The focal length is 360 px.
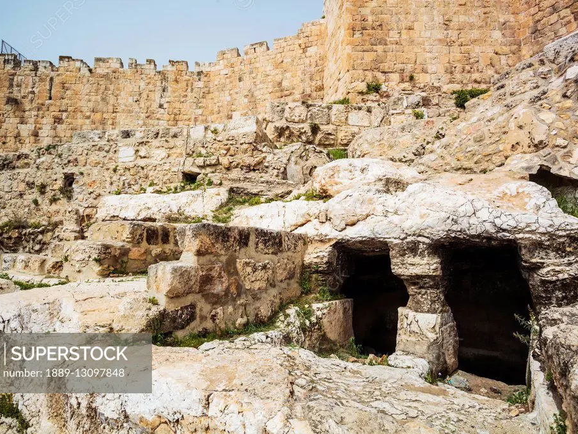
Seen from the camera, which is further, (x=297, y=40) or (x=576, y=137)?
(x=297, y=40)

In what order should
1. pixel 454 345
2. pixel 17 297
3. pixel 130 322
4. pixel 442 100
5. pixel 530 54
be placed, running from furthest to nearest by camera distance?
pixel 530 54
pixel 442 100
pixel 454 345
pixel 17 297
pixel 130 322

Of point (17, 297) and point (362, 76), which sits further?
point (362, 76)

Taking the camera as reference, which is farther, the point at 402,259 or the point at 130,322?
the point at 402,259

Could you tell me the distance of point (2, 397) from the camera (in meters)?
2.51

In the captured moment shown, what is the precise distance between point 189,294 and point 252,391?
1.05 m

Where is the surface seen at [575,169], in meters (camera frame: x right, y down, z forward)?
(3.08, -0.51, 3.88)

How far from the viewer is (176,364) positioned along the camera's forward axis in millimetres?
2160

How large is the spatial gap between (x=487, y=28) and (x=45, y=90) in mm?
16129

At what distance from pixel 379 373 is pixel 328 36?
1270 cm

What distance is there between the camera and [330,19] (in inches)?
484

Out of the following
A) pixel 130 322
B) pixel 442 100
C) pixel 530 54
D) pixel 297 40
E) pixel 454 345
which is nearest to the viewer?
pixel 130 322

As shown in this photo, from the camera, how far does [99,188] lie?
7.16m

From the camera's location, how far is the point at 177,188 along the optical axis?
636 centimetres

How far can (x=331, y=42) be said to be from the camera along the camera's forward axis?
1229 cm

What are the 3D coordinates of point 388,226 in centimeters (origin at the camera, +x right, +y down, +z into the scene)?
(102, 10, 370)

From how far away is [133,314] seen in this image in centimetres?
256

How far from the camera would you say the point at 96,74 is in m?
14.9

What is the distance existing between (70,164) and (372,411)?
7785 mm

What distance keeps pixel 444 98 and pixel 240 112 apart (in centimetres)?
816

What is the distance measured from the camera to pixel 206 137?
268 inches

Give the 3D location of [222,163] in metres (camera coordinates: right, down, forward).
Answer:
(-1.19, -0.97, 6.51)

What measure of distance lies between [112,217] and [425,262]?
5126 millimetres
